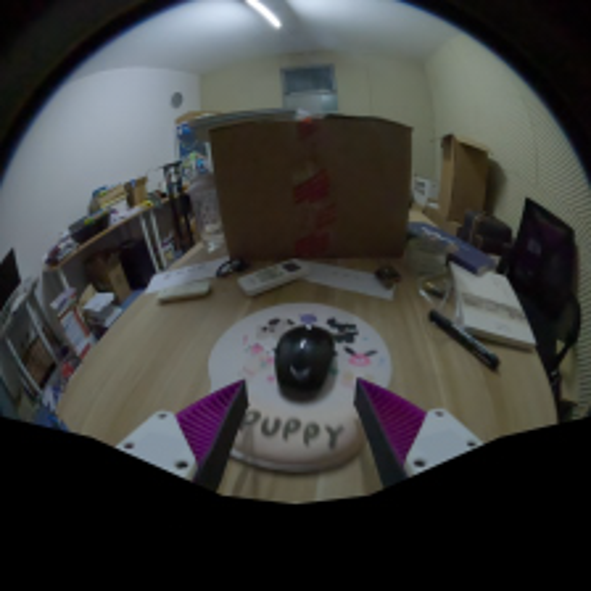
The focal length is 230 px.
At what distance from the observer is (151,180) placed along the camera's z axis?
2374 millimetres

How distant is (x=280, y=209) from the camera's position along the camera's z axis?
1.535 ft

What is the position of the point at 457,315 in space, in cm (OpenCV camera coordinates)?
(26.5, 3.3, 30.9)

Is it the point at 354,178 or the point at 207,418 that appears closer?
the point at 207,418

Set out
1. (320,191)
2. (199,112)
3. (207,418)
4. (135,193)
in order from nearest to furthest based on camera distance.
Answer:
(207,418), (320,191), (135,193), (199,112)

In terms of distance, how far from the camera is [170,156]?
2.66 m

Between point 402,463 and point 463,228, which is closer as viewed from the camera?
point 402,463

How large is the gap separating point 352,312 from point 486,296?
0.932ft

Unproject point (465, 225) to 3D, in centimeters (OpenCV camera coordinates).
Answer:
(134.4, -54.9, 139.0)

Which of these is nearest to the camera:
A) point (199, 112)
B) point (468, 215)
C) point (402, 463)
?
point (402, 463)

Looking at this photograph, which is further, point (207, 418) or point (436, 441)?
point (207, 418)

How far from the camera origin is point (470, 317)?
0.29 m

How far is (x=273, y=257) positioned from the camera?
535mm

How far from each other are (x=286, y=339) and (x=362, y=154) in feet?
1.25

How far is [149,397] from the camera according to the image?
234 mm

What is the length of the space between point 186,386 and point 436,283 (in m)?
0.48

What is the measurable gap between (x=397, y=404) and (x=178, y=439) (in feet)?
0.37

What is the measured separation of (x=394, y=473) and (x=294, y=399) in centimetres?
18.0

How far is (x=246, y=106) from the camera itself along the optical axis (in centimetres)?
286.7

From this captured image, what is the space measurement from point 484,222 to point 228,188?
5.618ft

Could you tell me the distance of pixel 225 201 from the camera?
0.46m

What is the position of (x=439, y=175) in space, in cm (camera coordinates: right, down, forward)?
(229.3, -191.0, 277.2)

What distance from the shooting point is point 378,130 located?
0.35m
